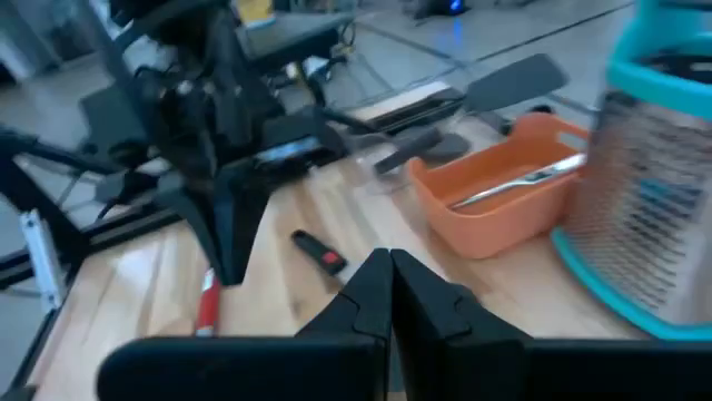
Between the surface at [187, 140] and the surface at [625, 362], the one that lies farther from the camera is the surface at [187, 140].
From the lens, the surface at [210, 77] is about 25 cm away.
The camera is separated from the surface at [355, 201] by 55 cm.
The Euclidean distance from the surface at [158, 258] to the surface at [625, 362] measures 62 cm.
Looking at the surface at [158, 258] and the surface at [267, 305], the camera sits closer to the surface at [267, 305].
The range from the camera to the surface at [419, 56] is 348 cm.
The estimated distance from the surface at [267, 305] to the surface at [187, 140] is 26 cm.
